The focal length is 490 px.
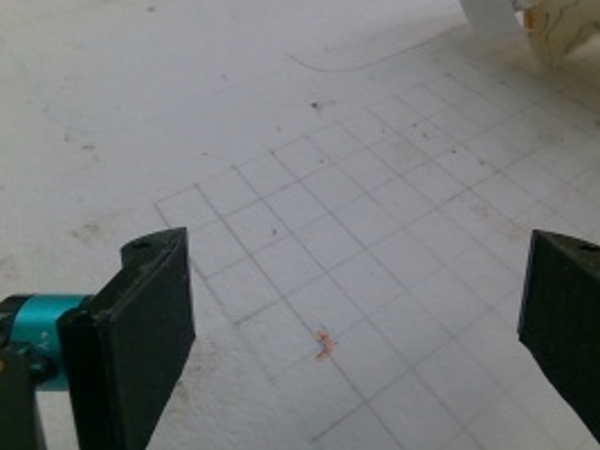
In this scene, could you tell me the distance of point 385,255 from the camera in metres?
0.19

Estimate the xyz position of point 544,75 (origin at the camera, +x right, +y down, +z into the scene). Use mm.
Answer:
(141, -86, 278)

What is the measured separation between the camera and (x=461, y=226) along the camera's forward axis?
0.20 metres

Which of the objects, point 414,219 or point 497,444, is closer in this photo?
point 497,444

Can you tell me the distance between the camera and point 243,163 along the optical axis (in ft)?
0.75

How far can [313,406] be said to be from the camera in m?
0.15

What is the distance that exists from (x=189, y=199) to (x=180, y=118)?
0.06 metres

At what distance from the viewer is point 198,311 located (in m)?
0.18

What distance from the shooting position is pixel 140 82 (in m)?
0.27

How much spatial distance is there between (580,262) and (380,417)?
0.291 feet

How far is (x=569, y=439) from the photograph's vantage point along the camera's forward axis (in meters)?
0.14

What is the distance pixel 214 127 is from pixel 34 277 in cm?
10.8

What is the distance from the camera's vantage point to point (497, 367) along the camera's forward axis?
160 millimetres

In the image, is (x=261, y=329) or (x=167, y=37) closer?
(x=261, y=329)

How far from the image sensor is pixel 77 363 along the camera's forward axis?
0.07m

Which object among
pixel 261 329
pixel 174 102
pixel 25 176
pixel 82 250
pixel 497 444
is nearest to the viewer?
pixel 497 444

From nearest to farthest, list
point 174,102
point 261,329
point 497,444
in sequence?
point 497,444
point 261,329
point 174,102

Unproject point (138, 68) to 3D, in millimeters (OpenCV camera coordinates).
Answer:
(-93, -89, 283)

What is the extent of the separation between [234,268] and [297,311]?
1.22 inches

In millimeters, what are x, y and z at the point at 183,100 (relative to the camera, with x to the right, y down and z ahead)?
(-62, -66, 262)

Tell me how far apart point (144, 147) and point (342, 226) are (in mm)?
105

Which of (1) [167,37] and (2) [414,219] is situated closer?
(2) [414,219]

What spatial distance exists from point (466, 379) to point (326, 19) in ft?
0.82
